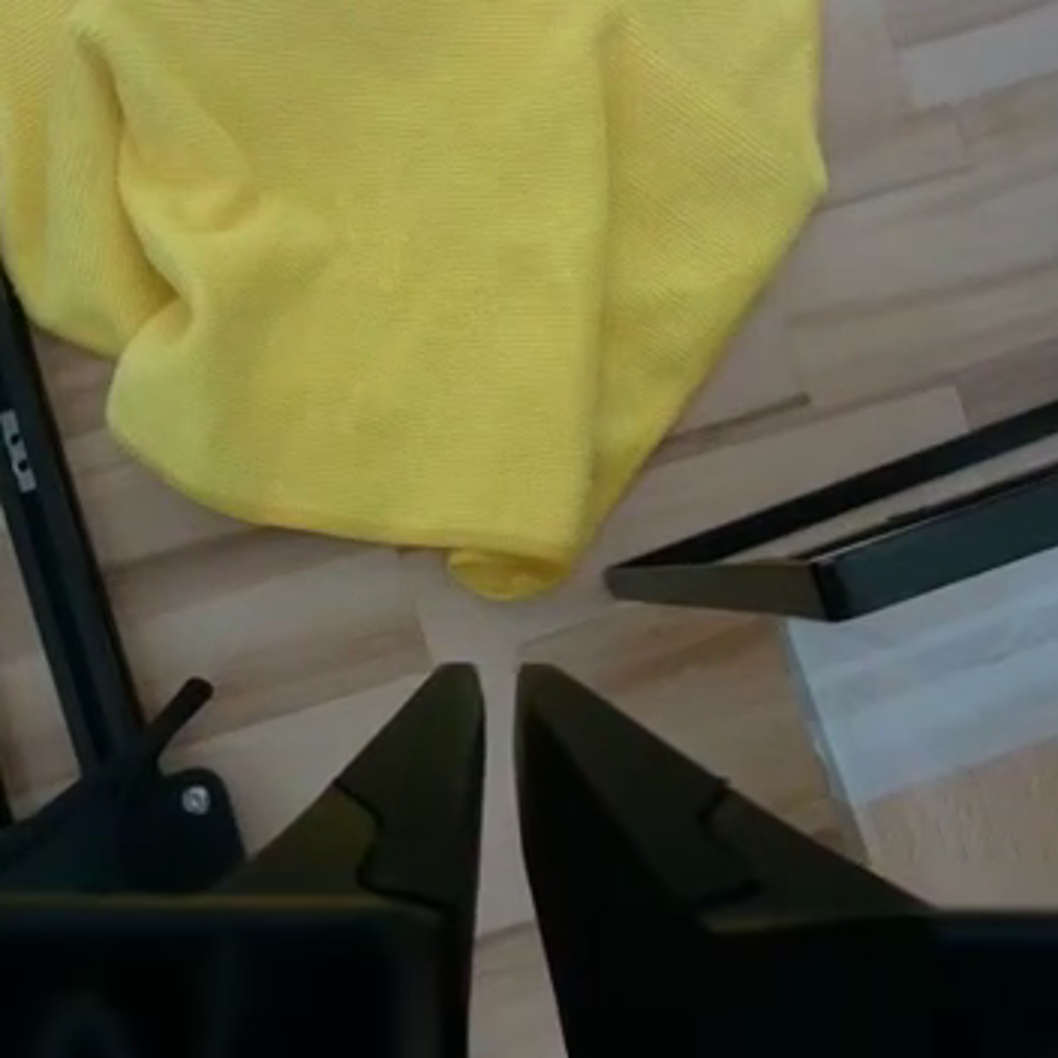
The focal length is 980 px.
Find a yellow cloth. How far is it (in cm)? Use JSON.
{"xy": [413, 220], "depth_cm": 33.8}
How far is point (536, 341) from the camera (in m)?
0.330
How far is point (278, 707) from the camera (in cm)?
34.4
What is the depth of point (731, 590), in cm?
20.7
